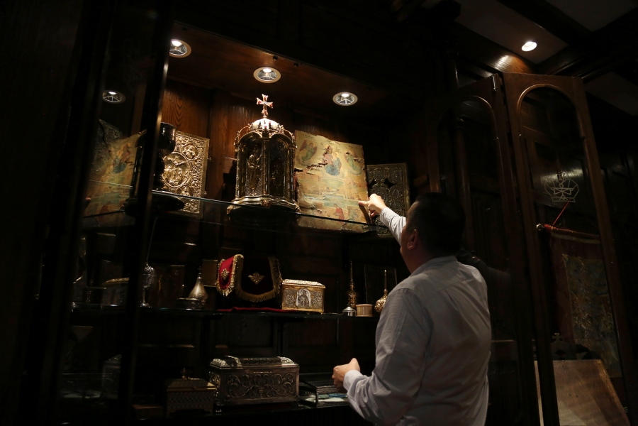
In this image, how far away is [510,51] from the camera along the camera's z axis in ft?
10.9

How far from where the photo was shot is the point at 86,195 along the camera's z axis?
114cm

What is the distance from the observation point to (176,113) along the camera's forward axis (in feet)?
7.88

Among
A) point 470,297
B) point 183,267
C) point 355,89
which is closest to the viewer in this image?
point 470,297

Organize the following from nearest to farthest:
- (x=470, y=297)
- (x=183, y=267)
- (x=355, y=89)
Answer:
(x=470, y=297) < (x=183, y=267) < (x=355, y=89)

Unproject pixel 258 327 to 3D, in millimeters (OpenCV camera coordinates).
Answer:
(-328, 620, 2350)

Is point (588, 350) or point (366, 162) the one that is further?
point (366, 162)

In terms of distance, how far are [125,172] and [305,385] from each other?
1.39 meters

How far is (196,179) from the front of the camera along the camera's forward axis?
229cm

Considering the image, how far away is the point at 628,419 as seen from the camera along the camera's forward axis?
83.0 inches

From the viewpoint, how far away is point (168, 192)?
2150mm

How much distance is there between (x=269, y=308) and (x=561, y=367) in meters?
1.53

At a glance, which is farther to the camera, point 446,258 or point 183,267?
point 183,267

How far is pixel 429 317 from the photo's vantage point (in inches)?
55.0

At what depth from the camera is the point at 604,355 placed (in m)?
2.28

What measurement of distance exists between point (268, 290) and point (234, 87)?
1.23 meters

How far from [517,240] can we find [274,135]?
1.37 meters

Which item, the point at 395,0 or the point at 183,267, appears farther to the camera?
the point at 395,0

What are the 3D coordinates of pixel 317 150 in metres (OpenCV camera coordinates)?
(-0.01, -0.38, 2.67)

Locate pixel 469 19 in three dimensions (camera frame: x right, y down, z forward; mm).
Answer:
(1047, -1343, 3018)

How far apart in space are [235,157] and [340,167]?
651mm

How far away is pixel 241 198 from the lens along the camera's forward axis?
89.1 inches

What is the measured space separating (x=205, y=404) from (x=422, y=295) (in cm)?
104
